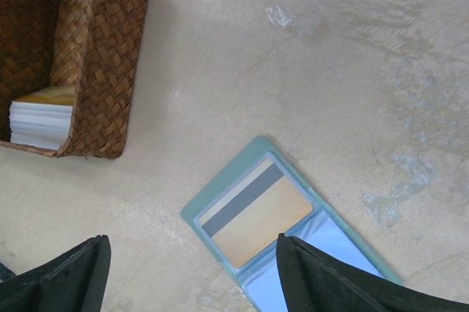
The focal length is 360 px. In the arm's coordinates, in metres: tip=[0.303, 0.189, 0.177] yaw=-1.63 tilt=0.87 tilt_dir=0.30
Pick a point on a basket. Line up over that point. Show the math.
Basket: at (47, 33)
Going straight down, the gripper lands at: (268, 214)
Gap right in the image ≈ -0.223 m
Gap up in the image ≈ 0.185 m
Image right, in the arm's axes = (cos(yaw), sin(yaw)) = (cos(-1.63), sin(-1.63)) = (-0.059, -0.998)
Image up, in the arm's axes = (-sin(yaw), cos(yaw)) = (0.998, -0.059)
Move = gap right × image right + gap up × image up = -0.223 × (-0.059, -0.998) + 0.185 × (0.998, -0.059) = (0.198, 0.212) m
Target = tip + move = (0.303, 0.189) + (0.198, 0.212) = (0.501, 0.401) m
Length of the move = √(0.198² + 0.212²) = 0.290 m
Lined up already (within 0.02 m)? 0.290 ≥ 0.02, so no
